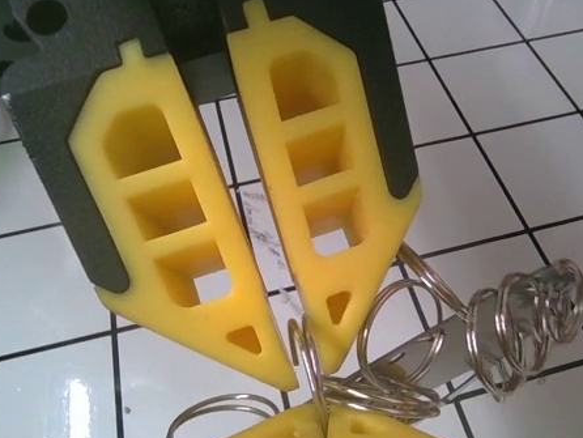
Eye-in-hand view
Point (293, 377) or point (511, 89), which one's closer? Point (293, 377).
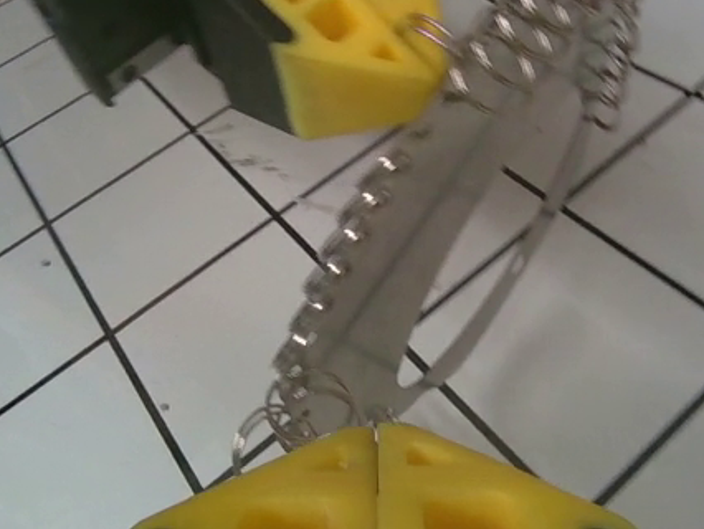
Point (529, 182) or point (480, 395), which one's closer? Point (480, 395).
